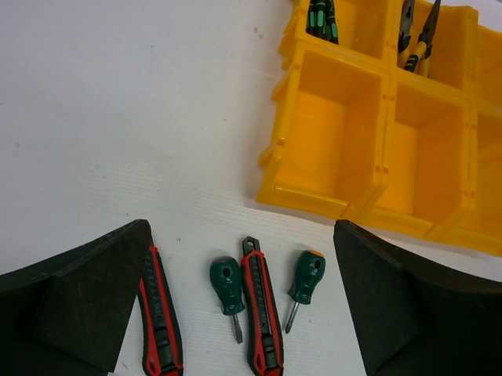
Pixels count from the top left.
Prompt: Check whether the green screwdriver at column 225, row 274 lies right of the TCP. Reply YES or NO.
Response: NO

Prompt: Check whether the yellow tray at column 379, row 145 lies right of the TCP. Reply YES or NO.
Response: YES

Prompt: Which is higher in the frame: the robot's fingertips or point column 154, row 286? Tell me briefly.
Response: In the frame, the robot's fingertips appear higher than point column 154, row 286.

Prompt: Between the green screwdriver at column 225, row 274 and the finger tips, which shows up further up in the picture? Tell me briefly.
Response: In the picture, the finger tips appear further up.

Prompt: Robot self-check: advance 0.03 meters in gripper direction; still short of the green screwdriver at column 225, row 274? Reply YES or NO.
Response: YES

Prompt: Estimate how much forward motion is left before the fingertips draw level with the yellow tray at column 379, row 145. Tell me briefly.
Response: Around 0.169 meters forward.

